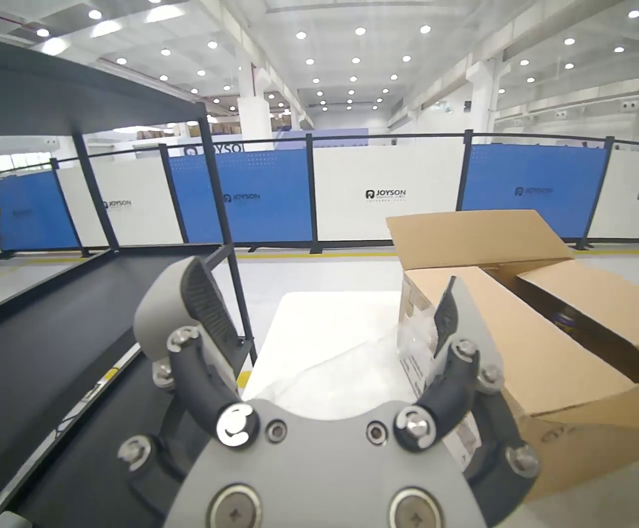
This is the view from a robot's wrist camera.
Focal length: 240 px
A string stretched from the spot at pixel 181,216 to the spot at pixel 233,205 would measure 0.59 metres.
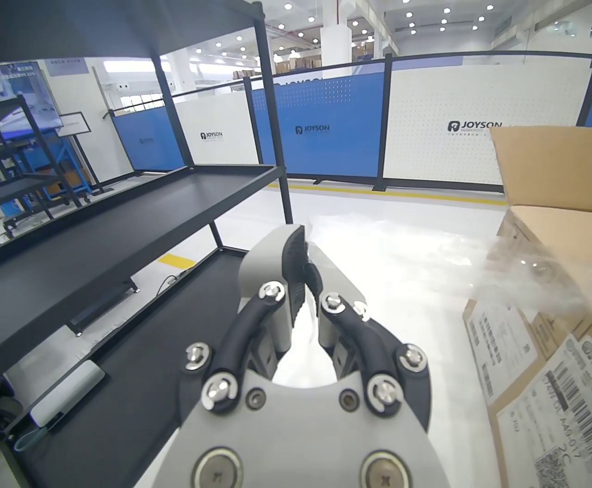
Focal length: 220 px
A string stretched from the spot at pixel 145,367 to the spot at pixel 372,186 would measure 2.45 metres.
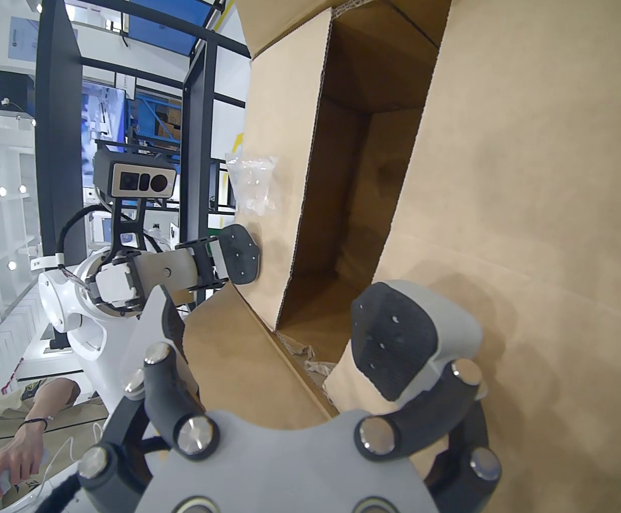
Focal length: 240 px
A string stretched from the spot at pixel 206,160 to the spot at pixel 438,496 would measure 0.72 metres.
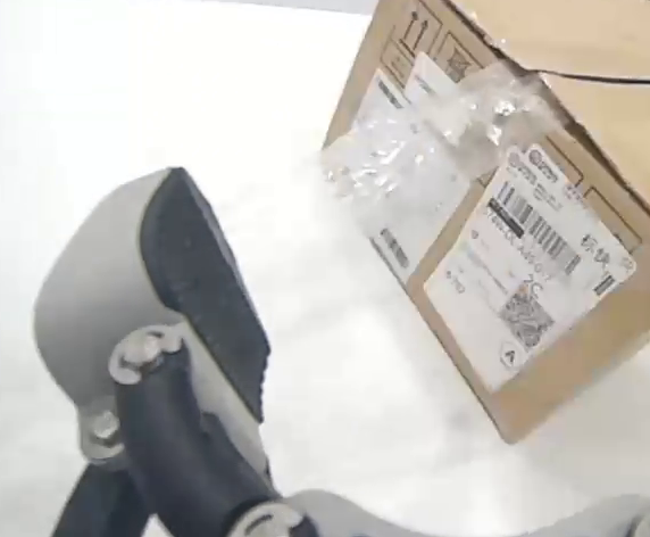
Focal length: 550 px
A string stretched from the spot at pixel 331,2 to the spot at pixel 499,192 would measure 1.87 metres.
